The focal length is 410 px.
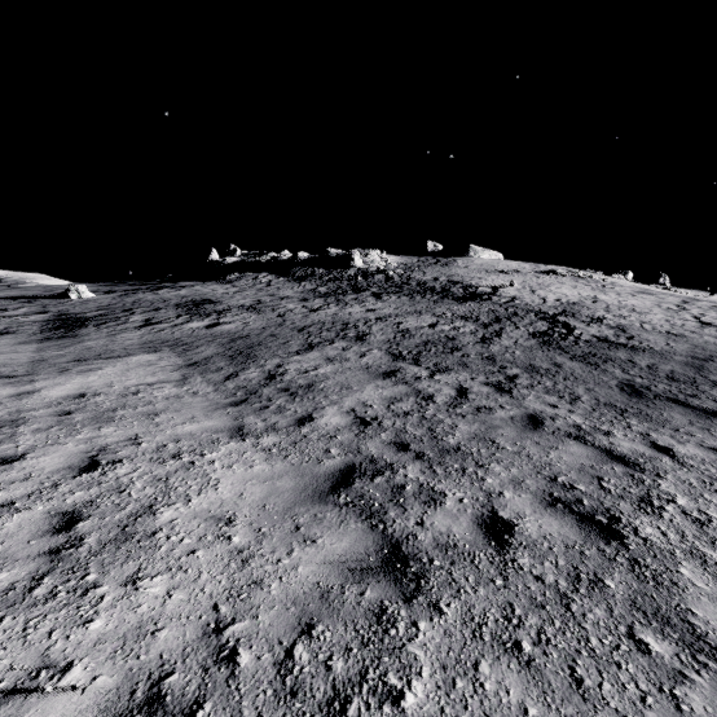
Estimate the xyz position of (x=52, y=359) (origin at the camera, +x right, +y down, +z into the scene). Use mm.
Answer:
(-8831, 10, 12068)

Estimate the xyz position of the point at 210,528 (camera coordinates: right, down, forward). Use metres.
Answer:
(-1.42, 1.63, 4.02)

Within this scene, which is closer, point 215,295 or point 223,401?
point 223,401

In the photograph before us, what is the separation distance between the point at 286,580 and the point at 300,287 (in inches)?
1285

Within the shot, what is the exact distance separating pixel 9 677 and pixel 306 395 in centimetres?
682

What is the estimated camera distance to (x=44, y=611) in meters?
2.90

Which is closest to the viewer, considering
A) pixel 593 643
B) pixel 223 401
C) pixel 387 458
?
pixel 593 643

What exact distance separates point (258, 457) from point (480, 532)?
3136 millimetres

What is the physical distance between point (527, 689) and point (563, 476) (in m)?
3.27

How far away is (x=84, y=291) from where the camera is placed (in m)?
30.1

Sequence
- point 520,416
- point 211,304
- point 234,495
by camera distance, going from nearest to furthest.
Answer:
point 234,495
point 520,416
point 211,304

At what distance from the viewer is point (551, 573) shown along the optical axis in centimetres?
347

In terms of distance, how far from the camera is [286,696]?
240 centimetres

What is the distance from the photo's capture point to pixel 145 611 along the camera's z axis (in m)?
2.96

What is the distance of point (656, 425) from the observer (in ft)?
25.5

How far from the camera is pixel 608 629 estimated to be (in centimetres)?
290

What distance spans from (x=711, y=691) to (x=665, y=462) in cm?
421

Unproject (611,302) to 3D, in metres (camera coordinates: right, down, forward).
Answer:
(15.63, -3.49, 25.33)

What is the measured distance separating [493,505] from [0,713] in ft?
13.5

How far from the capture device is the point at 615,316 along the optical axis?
19720 mm

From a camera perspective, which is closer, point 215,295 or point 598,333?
point 598,333

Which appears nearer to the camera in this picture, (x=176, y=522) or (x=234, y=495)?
(x=176, y=522)

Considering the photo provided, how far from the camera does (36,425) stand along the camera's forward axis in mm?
6583
